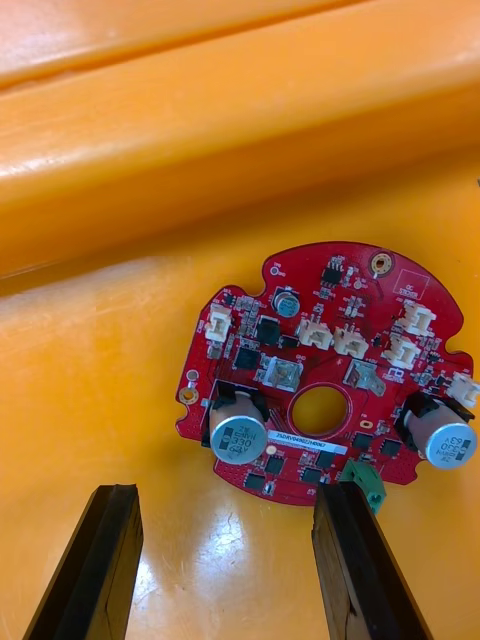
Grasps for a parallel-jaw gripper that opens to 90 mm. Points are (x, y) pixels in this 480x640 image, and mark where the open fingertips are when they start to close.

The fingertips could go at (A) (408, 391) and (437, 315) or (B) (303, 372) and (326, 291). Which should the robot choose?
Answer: B

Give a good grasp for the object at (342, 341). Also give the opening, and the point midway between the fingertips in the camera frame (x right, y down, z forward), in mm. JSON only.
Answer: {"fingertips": [[313, 380], [345, 289]], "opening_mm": 29, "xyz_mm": [29, 8, 115]}

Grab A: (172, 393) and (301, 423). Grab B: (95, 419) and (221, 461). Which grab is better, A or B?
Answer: A

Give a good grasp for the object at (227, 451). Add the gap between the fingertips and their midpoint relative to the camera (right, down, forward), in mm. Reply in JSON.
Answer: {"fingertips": [[173, 410], [299, 422]], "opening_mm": 39, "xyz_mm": [2, 32, 118]}

